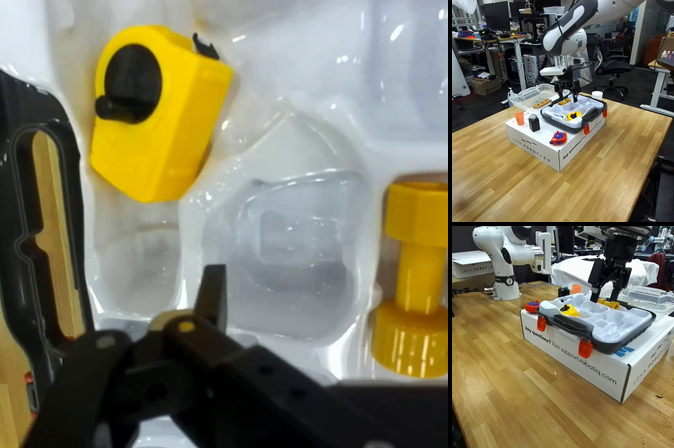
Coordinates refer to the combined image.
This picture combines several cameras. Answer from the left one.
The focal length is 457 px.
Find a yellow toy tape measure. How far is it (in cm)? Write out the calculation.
Pixel: (181, 118)
Endpoints: (123, 192), (177, 34)
Size in pixels = sqrt((177 - 123)^2 + (192 - 34)^2) = 167 px
Physical size ≈ 6.3 cm
Depth = focal length * physical size / size in pixels = 457 * 6.3 / 167 = 17.2 cm
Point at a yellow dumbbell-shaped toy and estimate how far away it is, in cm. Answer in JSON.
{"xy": [422, 274], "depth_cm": 15.0}
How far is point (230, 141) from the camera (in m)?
0.184
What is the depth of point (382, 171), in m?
0.148
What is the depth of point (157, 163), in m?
0.170
